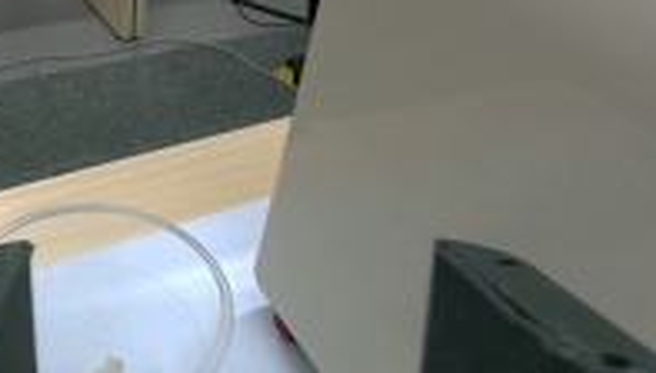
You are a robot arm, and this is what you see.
> What's the distance to point (631,31) from the camera position? Tell me briefly.
Looks like 14.7cm.
> From where this photo was taken, how far away is point (634,298)? Tell me briefly.
I'd say 15.6cm.
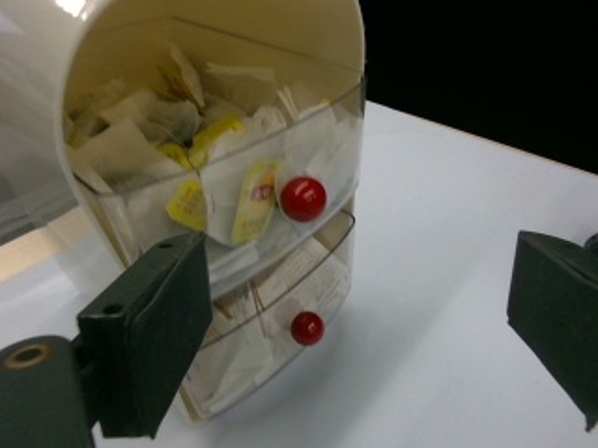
> What's the distance to point (535,191) from the camera position? Tell me briefly.
Looks like 38.4cm.
> From where this photo was taken, how far away is point (314,379)? Tell me briefly.
I'd say 24.7cm.
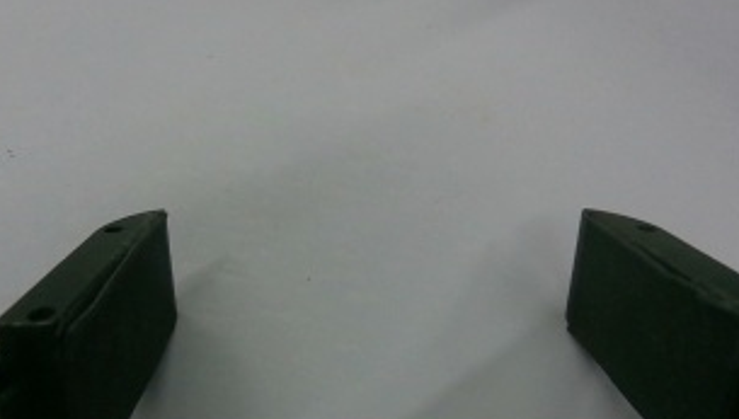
> What's the distance to point (682,296) from the camera position? Tell me briefly.
Looks like 7.2cm.
> From where this photo was taken, how far away is point (102,383)? Tell me briefly.
I'd say 6.6cm.
